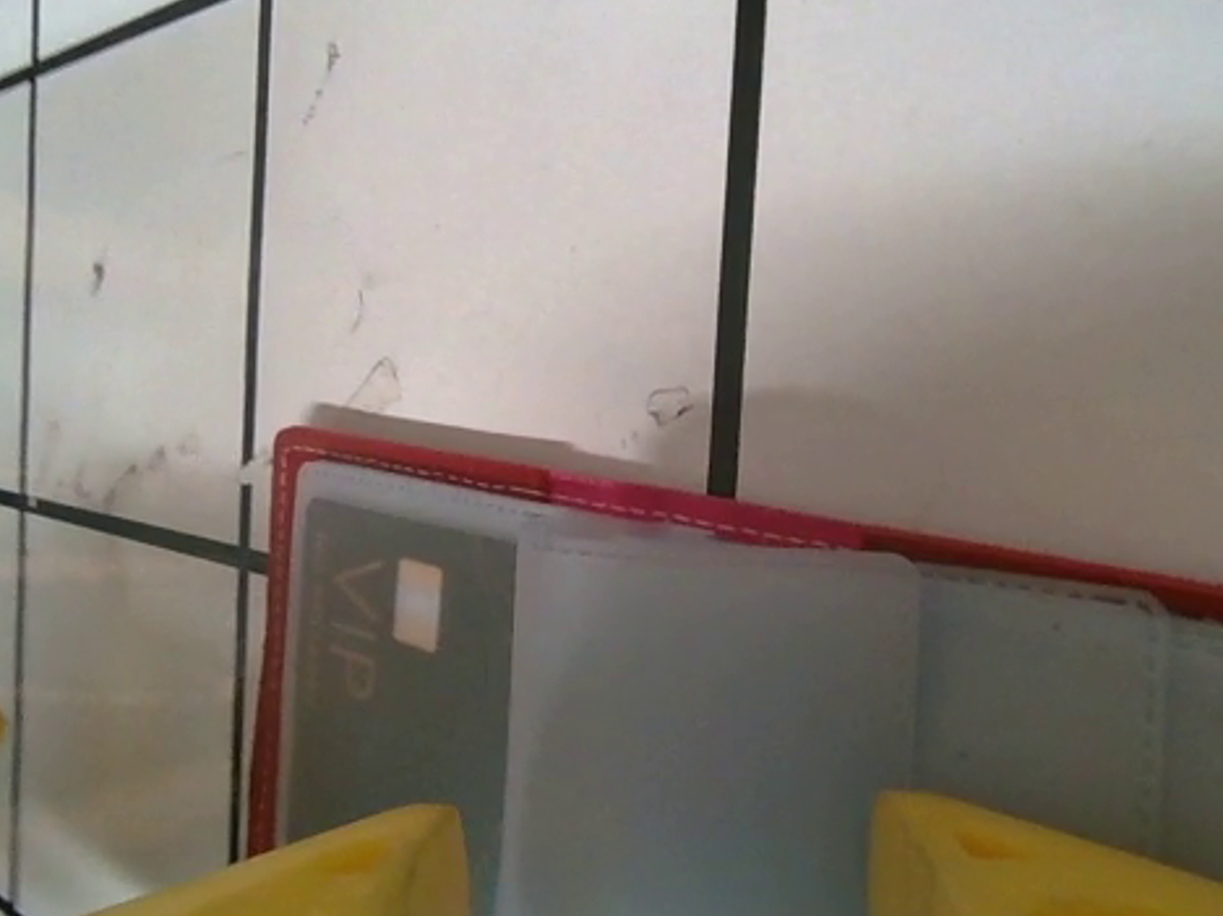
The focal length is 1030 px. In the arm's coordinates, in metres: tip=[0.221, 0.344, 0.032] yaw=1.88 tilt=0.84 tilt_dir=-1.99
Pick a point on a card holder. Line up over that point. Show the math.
Card holder: pixel (1153, 625)
Where the gripper would land: (666, 855)
Error right in the image ≈ 0.036 m
Error up in the image ≈ 0.021 m
Image right, in the arm's axes = (cos(yaw), sin(yaw)) = (cos(1.88), sin(1.88)) = (-0.304, 0.953)
Image up, in the arm's axes = (-sin(yaw), cos(yaw)) = (-0.953, -0.304)
Move = error right × image right + error up × image up = 0.036 × (-0.304, 0.953) + 0.021 × (-0.953, -0.304) = (-0.031, 0.028) m
Goal = tip + move = (0.221, 0.344) + (-0.031, 0.028) = (0.190, 0.372) m
Distance to move = √((-0.031)² + 0.028²) = 0.042 m
Lined up already (within 0.02 m)? 0.042 ≥ 0.02, so no
